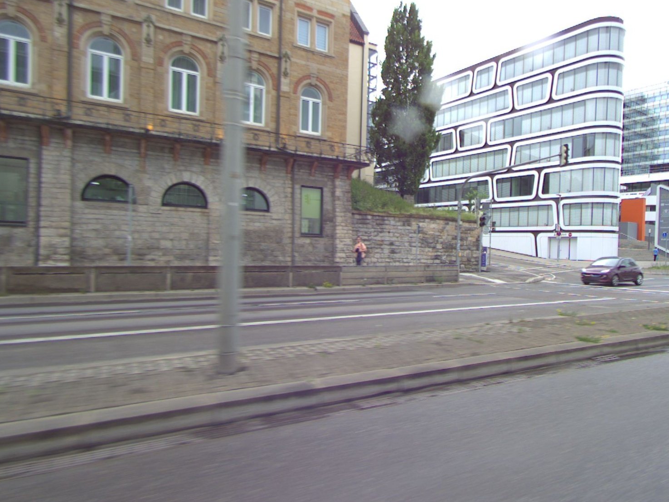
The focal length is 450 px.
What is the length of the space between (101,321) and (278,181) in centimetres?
1244

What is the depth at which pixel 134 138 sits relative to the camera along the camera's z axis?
18.4 metres

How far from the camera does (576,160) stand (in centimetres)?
4610

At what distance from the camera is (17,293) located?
44.6 feet

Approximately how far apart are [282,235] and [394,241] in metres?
6.38

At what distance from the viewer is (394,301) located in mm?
12970

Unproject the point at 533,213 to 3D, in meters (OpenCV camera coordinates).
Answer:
(23.33, -4.17, 50.42)

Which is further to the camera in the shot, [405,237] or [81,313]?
[405,237]

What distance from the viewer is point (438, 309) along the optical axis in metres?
11.3

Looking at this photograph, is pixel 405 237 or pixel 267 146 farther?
pixel 405 237

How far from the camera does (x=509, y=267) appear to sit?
96.6 feet

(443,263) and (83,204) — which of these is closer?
(83,204)

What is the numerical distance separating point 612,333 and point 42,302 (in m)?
14.4

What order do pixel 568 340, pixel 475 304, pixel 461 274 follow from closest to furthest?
pixel 568 340 < pixel 475 304 < pixel 461 274

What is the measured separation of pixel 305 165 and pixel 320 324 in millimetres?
13674

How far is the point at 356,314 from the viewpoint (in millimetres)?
10438

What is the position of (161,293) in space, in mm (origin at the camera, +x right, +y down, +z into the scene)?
(-5453, 1298, 14729)

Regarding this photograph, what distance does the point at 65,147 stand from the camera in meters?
17.3

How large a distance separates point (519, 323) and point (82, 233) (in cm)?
1622

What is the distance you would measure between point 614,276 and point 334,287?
1511 cm

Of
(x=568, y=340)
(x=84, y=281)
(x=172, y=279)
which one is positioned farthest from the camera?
(x=172, y=279)

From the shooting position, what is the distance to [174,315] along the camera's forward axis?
10.3m

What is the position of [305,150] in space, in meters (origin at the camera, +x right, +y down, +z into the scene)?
(-1.34, -4.63, 21.65)
